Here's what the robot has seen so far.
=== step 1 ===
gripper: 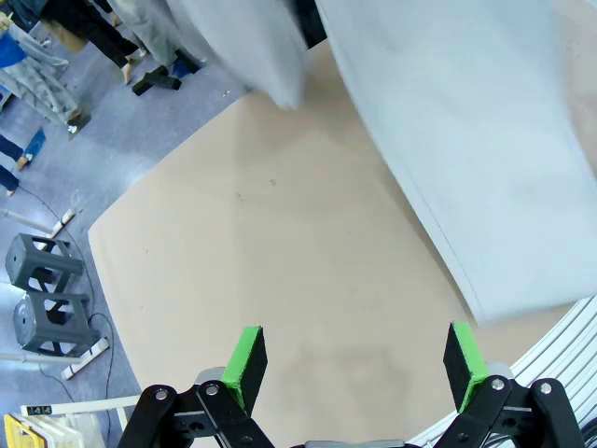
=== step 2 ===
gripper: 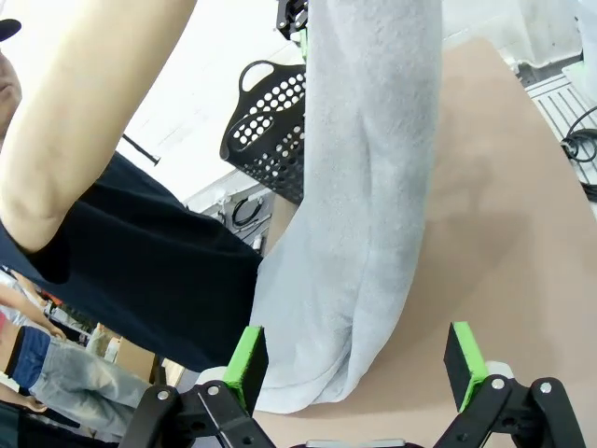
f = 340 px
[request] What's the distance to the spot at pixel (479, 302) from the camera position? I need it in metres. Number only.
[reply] 0.370
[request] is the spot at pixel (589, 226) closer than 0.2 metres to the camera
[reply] Nope.
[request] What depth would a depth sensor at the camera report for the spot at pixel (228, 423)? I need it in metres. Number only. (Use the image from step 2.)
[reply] 0.080
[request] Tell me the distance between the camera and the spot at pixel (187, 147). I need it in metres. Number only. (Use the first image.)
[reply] 0.572
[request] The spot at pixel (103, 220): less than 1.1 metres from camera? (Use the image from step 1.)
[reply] Yep.
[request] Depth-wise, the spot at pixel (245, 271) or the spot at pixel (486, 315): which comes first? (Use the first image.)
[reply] spot at pixel (486, 315)
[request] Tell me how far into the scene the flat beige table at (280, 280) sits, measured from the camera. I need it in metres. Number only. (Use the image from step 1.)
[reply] 0.454
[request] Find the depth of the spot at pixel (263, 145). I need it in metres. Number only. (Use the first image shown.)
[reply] 0.522
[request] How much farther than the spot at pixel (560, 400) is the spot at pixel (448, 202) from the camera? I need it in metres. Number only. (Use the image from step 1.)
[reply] 0.335
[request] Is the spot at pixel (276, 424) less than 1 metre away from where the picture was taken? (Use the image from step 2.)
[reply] Yep.
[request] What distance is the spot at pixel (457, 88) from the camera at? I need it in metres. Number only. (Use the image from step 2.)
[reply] 0.586
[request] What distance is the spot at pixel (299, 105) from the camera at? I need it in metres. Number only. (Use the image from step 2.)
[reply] 0.526
